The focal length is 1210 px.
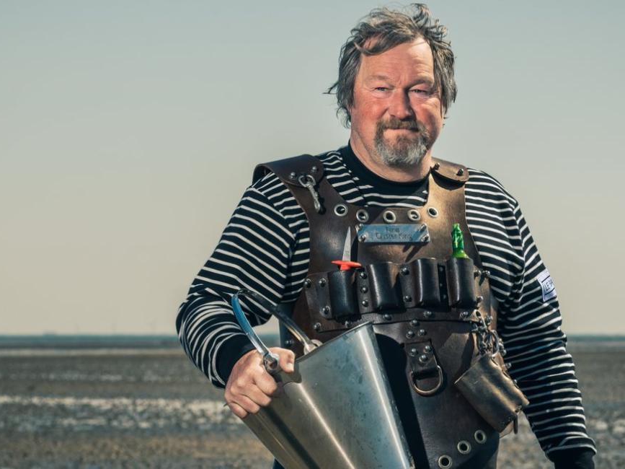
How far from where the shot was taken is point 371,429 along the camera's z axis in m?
3.05

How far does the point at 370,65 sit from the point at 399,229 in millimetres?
506

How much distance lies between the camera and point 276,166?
3664 mm

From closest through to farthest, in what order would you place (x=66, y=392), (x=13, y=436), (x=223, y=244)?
(x=223, y=244) < (x=13, y=436) < (x=66, y=392)

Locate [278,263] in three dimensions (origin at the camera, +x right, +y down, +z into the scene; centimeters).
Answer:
(-10, 8, 350)

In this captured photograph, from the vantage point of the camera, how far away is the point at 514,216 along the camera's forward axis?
393 cm

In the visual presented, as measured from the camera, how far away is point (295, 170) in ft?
11.9

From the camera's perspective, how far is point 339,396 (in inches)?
119

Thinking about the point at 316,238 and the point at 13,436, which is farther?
the point at 13,436

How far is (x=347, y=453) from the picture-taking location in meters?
3.03

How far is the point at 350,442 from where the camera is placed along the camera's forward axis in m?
3.03

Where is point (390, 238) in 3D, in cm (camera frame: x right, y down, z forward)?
(23, 1, 356)

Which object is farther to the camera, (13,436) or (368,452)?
(13,436)

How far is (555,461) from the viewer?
3.82 metres

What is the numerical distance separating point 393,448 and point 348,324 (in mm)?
501

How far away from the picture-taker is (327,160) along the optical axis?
3794 mm

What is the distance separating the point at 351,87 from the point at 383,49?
0.58 ft

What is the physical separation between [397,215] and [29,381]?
40393 millimetres

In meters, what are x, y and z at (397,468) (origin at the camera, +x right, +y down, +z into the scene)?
(0.21, 0.59, 3.04)

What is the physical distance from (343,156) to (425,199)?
30cm

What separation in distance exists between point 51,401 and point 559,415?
28019 mm

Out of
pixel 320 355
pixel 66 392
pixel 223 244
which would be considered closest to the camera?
pixel 320 355

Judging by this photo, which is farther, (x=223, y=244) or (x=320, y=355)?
(x=223, y=244)
